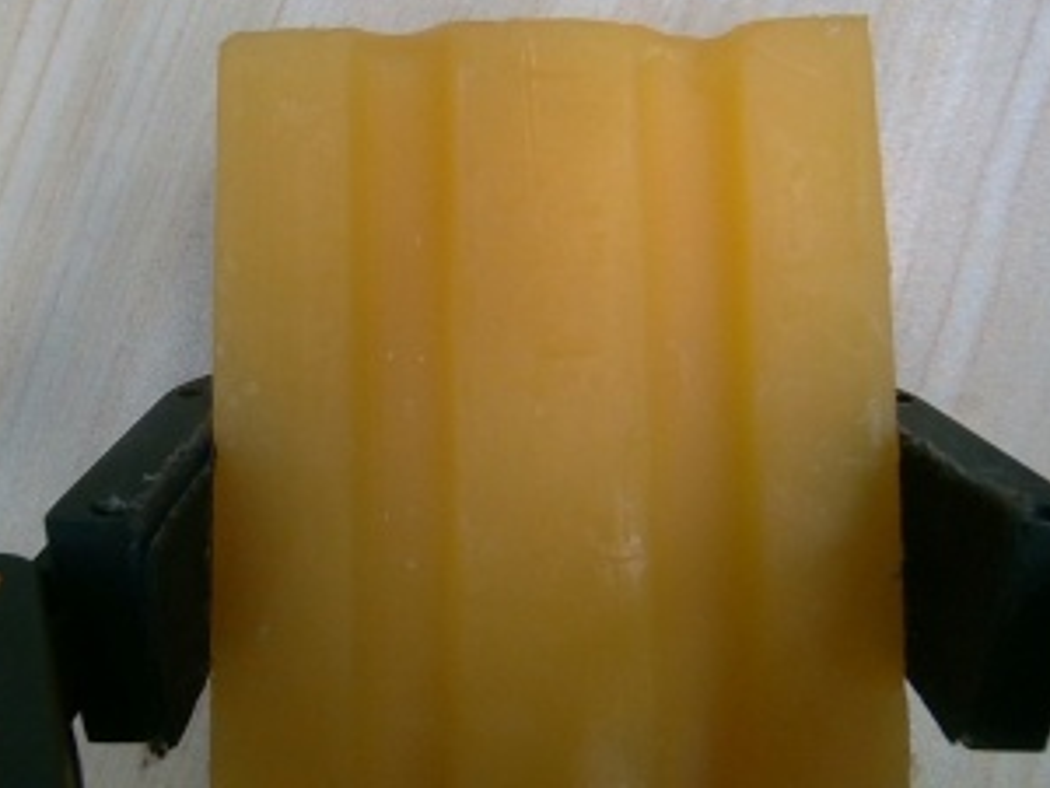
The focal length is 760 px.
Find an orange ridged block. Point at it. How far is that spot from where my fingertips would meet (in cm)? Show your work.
Where the fingertips would meet: pixel (530, 418), depth ≈ 11.4 cm
Orange ridged block: pixel (554, 520), depth ≈ 7.1 cm
Ahead = object depth − fingertip depth = 7.1 − 11.4 = -4.3 cm
Right of the fingertips ≈ -0.1 cm
Down from the fingertips ≈ 0.7 cm
Straight-line distance = √(ahead² + right² + down²) = √((-4.3)² + (-0.1)² + 0.7²) = 4.4 cm
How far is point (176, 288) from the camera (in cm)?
11.3
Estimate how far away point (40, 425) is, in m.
0.112
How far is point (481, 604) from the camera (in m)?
0.070
